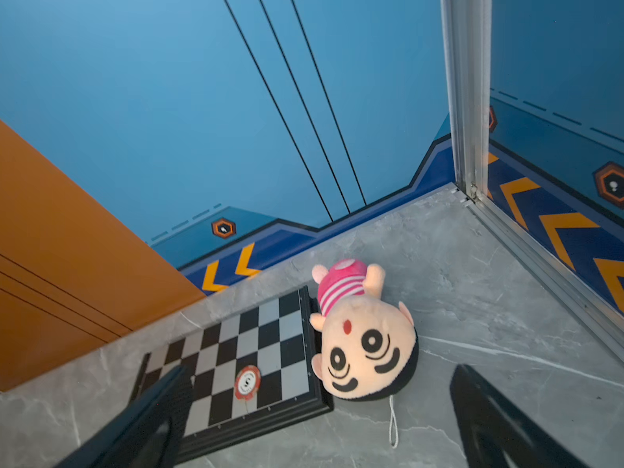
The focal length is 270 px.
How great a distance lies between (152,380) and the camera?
0.436 metres

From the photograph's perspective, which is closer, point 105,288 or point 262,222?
point 262,222

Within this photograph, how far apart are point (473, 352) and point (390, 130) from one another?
1.063 feet

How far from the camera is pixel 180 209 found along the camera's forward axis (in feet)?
1.532

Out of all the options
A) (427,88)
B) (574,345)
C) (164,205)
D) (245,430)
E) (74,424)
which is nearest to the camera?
(574,345)

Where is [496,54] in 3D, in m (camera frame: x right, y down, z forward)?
(0.241, -0.219, 0.330)

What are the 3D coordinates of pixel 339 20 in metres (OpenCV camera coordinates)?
(0.036, -0.259, 0.334)

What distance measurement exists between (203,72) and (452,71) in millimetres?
355

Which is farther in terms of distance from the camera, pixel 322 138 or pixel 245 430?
pixel 322 138

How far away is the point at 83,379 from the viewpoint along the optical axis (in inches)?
22.39

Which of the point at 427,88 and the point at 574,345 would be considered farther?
the point at 427,88

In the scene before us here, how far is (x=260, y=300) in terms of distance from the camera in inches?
19.68

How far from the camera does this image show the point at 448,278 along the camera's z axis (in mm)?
373

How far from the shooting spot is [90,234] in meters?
0.468

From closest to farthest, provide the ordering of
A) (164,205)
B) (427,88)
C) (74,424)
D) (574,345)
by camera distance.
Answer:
(574,345), (427,88), (164,205), (74,424)

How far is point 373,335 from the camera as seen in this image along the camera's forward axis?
274 millimetres

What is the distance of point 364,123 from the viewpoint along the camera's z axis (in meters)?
0.421

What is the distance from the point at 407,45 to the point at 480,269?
12.24 inches

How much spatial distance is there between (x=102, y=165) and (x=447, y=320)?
1.742 feet

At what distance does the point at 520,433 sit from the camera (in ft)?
0.206

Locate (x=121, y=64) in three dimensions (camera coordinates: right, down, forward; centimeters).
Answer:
(-23.7, -19.8, 33.2)

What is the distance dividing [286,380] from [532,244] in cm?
40.3

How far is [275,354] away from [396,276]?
209 millimetres
